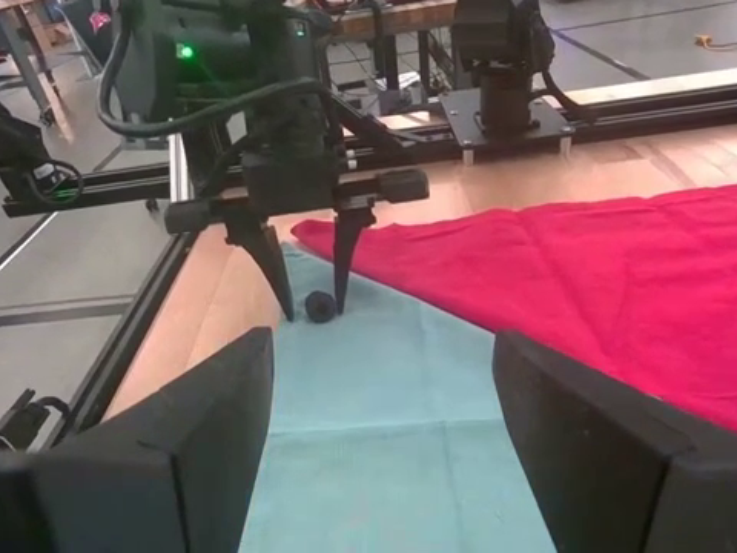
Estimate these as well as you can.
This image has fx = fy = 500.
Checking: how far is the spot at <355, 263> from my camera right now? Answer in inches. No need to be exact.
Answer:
17 inches
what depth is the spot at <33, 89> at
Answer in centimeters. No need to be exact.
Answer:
429 centimeters
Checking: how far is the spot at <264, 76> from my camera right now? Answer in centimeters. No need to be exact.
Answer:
30 centimeters
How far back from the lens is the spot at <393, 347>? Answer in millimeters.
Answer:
341 millimeters
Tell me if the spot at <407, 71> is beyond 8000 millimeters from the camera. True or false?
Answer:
false
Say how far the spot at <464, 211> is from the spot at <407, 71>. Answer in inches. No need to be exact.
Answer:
125 inches
